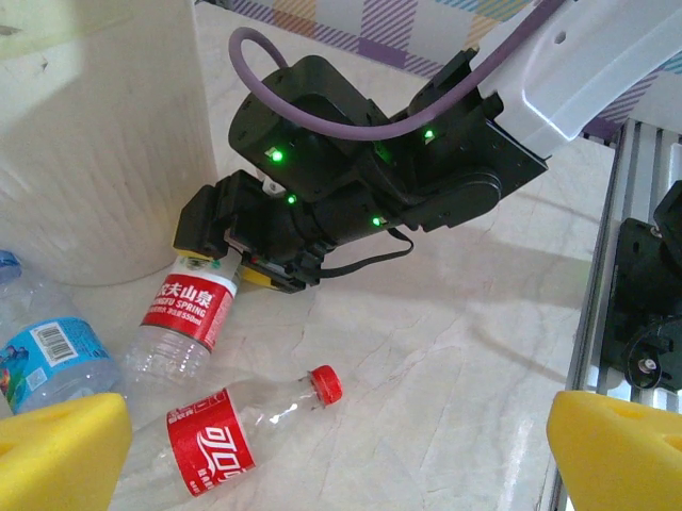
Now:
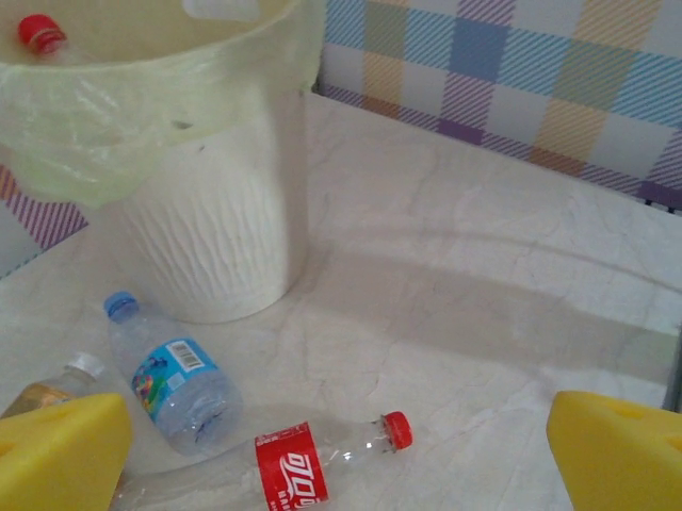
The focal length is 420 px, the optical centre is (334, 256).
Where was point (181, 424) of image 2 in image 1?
hidden
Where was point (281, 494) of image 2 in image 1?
[201, 472]
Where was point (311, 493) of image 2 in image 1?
[235, 465]
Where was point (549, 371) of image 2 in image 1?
[476, 306]
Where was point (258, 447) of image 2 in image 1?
[170, 425]
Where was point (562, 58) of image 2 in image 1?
out of view
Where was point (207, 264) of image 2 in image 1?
[88, 218]
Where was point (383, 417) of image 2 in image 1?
[309, 373]
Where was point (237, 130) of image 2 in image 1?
[94, 40]
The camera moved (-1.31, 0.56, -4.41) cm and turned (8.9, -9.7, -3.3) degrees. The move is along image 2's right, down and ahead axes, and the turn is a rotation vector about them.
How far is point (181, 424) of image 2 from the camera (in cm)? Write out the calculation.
In image 1: hidden, so can't triangulate
Depth ≈ 34.4 cm
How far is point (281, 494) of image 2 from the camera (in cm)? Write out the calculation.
In image 1: (201, 472)
Lens distortion: small
Without the rotation = (201, 472) rotated by (-8.9, 9.7, 3.3) degrees = (253, 544)
Shift in y = 544 - 494 = 50 px
Pixels from centre = 544 - 256 = 288 px
Depth = (focal length · move down - pixels from centre · move ahead) / shift = (420 · 0.56 - 288 · (-4.41)) / 50 = (235.2 - (-1270.08)) / 50 = 1505.28 / 50 = 30.1 cm
